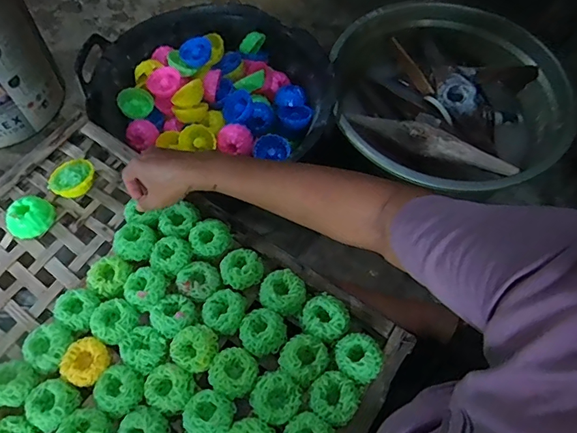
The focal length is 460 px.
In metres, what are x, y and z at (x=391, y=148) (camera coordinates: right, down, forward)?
(0.181, -0.120, 0.817)

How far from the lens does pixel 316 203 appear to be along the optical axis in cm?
48.9

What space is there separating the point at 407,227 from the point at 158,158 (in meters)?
0.300

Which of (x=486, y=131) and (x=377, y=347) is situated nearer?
(x=377, y=347)

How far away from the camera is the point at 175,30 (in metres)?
0.882

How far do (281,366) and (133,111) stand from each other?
53.9cm

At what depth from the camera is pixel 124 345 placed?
517mm

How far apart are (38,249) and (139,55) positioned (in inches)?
16.99

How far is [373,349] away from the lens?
488 mm

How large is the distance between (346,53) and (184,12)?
320 millimetres

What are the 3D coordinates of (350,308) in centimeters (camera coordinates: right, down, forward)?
(7.1, 10.7, 53.2)

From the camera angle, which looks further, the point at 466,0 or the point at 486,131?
the point at 466,0

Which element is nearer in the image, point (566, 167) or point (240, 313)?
point (240, 313)

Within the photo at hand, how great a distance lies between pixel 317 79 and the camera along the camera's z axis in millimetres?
830

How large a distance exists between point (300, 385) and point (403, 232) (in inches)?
8.04

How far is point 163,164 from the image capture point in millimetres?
529

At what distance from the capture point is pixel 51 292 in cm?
56.5

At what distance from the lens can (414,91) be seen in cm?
90.8

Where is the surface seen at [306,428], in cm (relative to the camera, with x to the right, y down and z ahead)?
(1.8, 21.2, 45.8)

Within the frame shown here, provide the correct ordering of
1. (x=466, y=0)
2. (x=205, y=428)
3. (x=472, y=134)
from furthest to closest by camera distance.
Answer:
(x=466, y=0) > (x=472, y=134) > (x=205, y=428)

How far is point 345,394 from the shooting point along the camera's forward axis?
0.470 m

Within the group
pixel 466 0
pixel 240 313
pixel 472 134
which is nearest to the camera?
pixel 240 313

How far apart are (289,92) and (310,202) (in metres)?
0.411
